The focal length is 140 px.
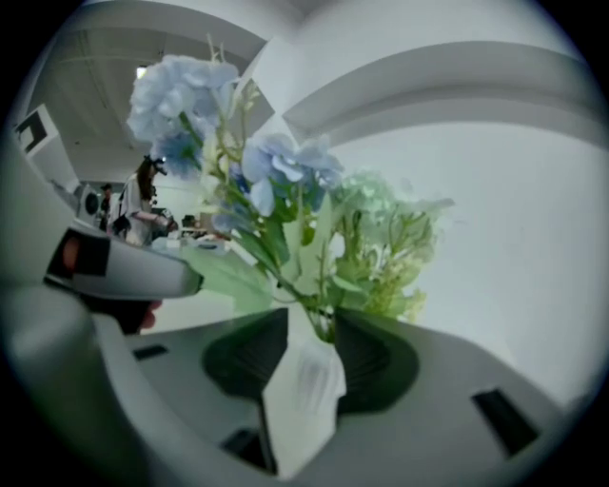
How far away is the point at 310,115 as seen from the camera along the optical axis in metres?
0.51

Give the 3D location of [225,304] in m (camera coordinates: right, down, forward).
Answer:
(-0.221, 0.182, 0.344)

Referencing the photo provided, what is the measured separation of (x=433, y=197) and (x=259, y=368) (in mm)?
462

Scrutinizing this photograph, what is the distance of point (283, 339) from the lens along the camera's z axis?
0.294 feet

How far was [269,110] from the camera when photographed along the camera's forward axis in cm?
50.8

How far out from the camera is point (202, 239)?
1.44 meters

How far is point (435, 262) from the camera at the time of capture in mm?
287

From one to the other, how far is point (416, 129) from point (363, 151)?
0.604 ft

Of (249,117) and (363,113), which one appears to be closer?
(363,113)

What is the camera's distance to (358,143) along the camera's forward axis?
0.44 m

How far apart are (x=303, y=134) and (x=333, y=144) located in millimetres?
193

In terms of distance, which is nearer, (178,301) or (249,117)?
(178,301)

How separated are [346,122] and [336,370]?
0.71 meters

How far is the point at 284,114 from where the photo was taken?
51.1cm

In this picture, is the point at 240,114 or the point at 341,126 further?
the point at 240,114

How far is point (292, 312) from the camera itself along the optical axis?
1.178 ft

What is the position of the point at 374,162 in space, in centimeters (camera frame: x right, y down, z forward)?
(22.3, -24.8, 40.6)
